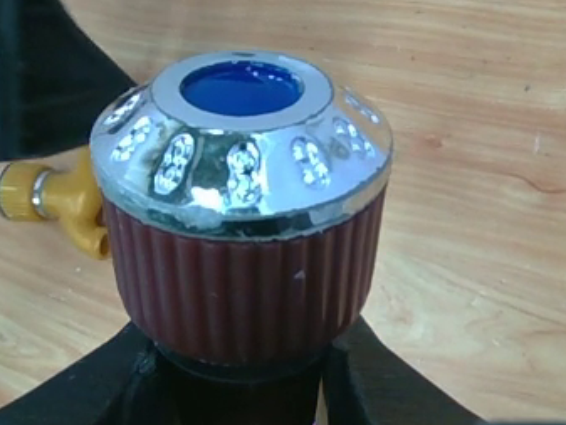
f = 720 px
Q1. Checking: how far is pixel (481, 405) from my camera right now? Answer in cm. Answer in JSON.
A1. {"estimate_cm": 33.6}

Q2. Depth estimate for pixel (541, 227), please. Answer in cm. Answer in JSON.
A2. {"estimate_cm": 34.1}

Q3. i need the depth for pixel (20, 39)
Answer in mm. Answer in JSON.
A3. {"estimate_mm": 284}

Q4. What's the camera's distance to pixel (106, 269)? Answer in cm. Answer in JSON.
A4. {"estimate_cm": 45.0}

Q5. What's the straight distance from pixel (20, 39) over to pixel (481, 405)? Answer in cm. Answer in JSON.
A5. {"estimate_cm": 25.7}

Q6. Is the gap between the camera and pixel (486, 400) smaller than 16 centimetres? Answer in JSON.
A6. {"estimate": false}

